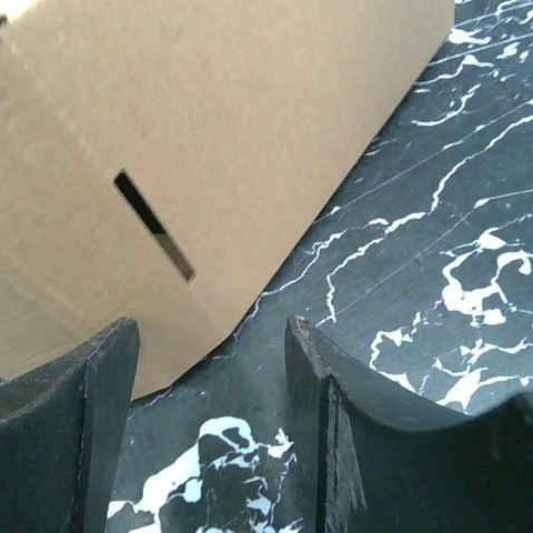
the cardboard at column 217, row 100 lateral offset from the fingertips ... Right by 4 mm.
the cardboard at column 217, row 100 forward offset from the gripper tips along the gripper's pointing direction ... 46 mm.
